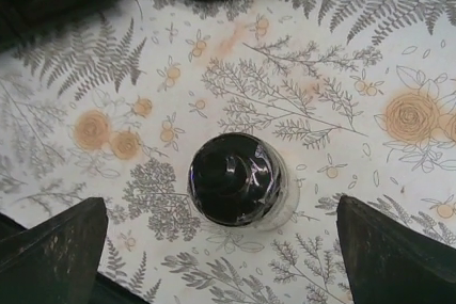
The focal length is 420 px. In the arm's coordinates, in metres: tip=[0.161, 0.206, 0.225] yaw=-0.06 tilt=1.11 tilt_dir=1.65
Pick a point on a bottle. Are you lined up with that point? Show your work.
Bottle: pixel (244, 187)
Going straight down, the gripper lands at: (294, 230)
Gap right in the picture ≈ -0.012 m
Gap up in the picture ≈ 0.020 m
Picture right, in the arm's axes = (cos(yaw), sin(yaw)) = (cos(-0.06), sin(-0.06)) = (0.998, -0.060)
Picture up, in the arm's axes = (-sin(yaw), cos(yaw)) = (0.060, 0.998)
Move = gap right × picture right + gap up × picture up = -0.012 × (0.998, -0.060) + 0.020 × (0.060, 0.998) = (-0.011, 0.021) m
Goal = tip + move = (0.161, 0.206) + (-0.011, 0.021) = (0.150, 0.227) m
Distance to move = √((-0.011)² + 0.021²) = 0.024 m
Lined up (within 0.02 m)? 0.024 ≥ 0.02, so no
